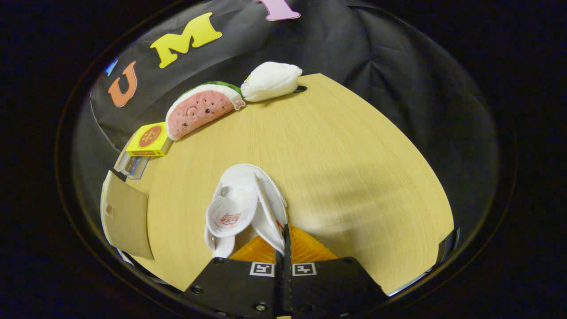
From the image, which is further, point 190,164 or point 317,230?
point 190,164

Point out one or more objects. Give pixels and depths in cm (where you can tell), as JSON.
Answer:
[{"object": "black cloth wall", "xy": [390, 58]}, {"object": "watermelon-slice plush", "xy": [199, 108], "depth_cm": 33.8}, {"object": "white plush", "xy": [271, 80], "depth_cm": 32.0}, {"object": "yellow box", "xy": [149, 139]}, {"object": "pale wooden table", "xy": [346, 169], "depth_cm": 19.4}, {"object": "white shoe", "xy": [241, 208]}]

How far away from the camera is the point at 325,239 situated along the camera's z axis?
0.141 meters

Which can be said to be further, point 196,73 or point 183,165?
point 196,73

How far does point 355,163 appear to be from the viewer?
0.195 m

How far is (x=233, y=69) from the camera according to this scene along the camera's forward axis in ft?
1.556

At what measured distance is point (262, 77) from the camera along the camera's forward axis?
318 mm

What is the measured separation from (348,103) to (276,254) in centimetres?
36.2

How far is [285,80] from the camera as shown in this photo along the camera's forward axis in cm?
32.5

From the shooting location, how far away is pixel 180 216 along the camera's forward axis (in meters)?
0.202

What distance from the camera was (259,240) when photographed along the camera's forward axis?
0.343ft

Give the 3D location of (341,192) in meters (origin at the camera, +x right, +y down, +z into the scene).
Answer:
(0.070, 0.046, 0.174)

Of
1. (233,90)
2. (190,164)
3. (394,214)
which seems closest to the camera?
(394,214)

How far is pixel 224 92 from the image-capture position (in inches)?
13.69

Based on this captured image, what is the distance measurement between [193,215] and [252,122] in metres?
0.278

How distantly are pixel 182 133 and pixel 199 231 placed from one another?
0.377 metres

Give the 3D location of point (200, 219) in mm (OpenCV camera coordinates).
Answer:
(-146, 112, 188)

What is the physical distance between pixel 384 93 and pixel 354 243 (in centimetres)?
78.6
